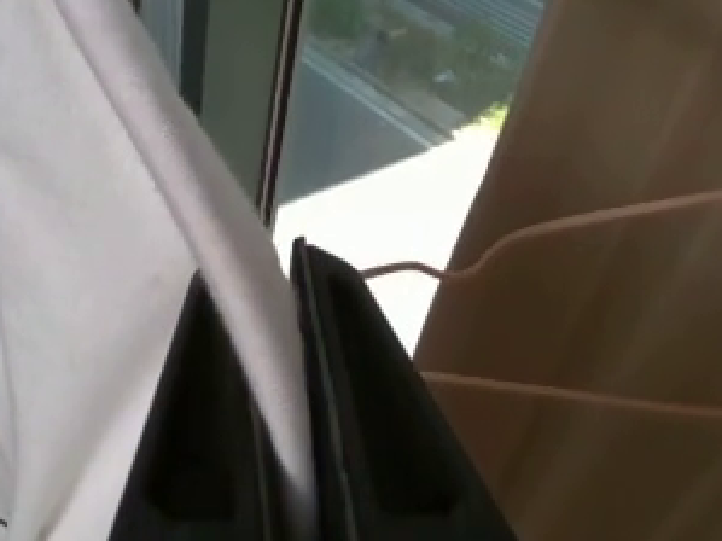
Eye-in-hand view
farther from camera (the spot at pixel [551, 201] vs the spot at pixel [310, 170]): spot at pixel [310, 170]
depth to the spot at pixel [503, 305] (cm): 79
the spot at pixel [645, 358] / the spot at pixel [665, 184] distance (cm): 15
